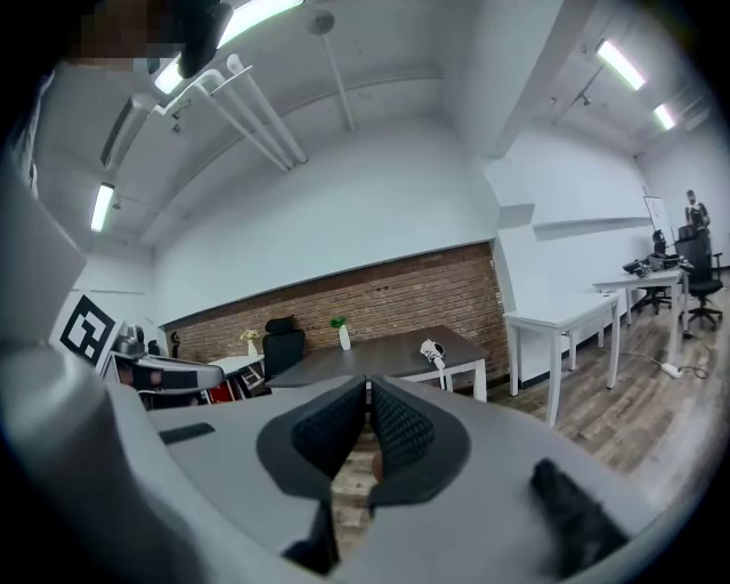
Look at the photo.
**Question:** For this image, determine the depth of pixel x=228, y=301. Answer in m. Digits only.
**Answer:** 1.78

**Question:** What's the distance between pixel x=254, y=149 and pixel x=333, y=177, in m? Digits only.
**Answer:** 1.43

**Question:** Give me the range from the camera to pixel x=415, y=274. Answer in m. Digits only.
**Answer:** 1.57

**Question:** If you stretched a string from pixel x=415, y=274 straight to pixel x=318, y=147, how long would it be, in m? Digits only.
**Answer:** 1.88

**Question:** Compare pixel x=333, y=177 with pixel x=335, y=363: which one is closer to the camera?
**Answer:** pixel x=335, y=363

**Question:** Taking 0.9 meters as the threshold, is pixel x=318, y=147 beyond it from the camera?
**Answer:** yes

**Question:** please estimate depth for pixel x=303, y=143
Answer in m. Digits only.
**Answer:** 1.72

